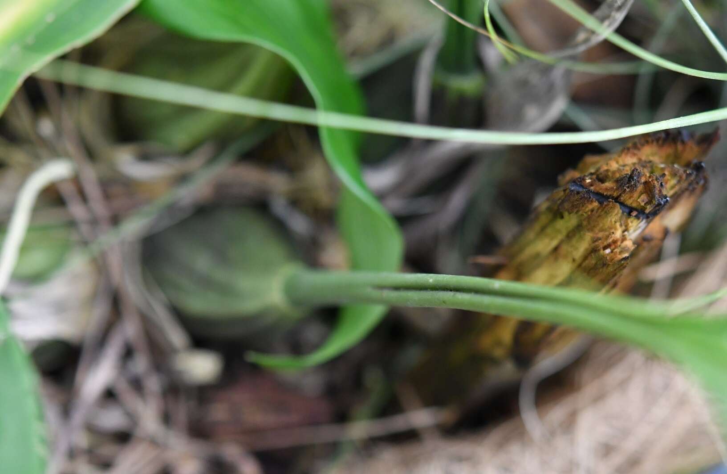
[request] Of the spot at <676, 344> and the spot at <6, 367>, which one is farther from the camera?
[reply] The spot at <6, 367>
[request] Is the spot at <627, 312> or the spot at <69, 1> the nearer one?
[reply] The spot at <627, 312>
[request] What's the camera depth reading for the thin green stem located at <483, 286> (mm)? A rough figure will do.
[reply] 200 mm
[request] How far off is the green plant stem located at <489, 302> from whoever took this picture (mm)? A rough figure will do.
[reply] 201 mm
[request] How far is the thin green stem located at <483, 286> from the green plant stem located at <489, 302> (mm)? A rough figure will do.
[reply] 4 mm
